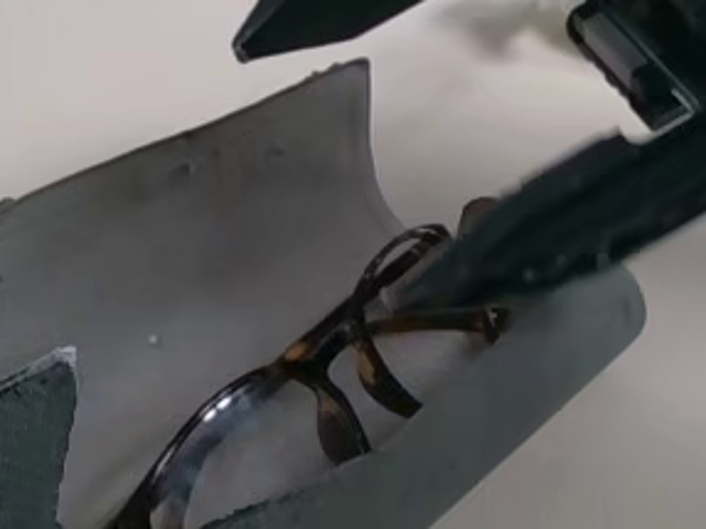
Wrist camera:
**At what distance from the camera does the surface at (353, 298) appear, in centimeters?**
25.2 cm

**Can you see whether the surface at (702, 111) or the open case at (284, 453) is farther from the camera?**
the open case at (284, 453)

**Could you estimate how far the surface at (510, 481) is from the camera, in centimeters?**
22.4 cm

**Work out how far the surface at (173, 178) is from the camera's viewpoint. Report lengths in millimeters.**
249 mm

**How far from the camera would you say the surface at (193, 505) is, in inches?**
7.8 in

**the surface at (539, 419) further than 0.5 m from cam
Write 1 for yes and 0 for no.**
0

